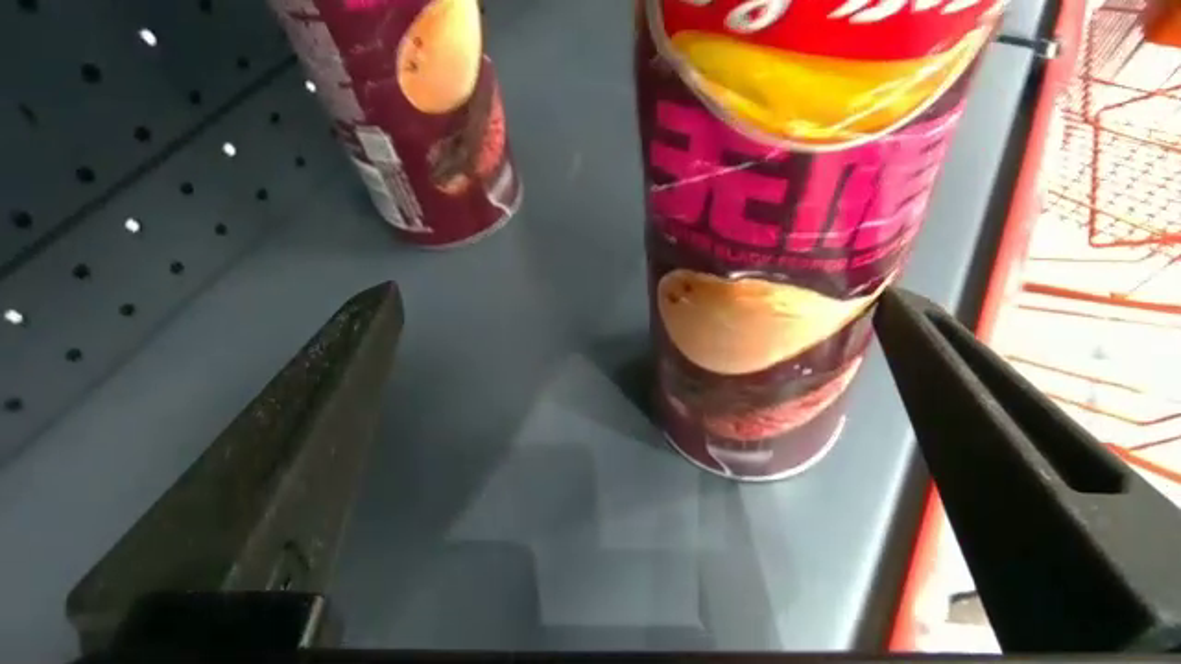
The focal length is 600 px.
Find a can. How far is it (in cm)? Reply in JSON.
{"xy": [399, 71], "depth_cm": 19.6}
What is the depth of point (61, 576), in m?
0.201
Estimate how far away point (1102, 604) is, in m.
0.068
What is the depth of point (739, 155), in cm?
9.4
